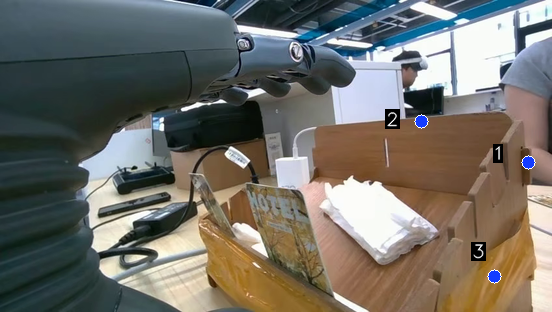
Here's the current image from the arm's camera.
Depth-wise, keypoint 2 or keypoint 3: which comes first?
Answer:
Keypoint 3 is in front.
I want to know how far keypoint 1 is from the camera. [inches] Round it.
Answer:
It's roughly 7 inches from the lens.
